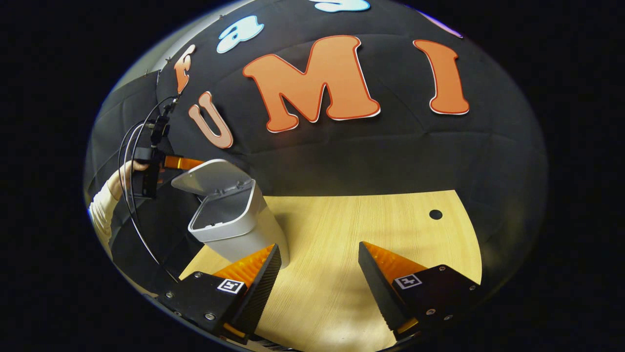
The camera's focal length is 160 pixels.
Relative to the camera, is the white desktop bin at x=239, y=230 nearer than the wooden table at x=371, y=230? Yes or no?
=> yes
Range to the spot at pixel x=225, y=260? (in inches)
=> Around 19.5 in.
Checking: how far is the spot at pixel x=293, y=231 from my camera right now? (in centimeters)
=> Approximately 57.0 cm.
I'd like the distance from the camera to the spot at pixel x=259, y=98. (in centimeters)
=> It's roughly 45.3 cm from the lens.
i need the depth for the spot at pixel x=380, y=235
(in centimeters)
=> Looks like 45.7 cm.
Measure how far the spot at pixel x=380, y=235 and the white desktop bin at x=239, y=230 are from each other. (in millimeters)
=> Around 421 mm, point to point.
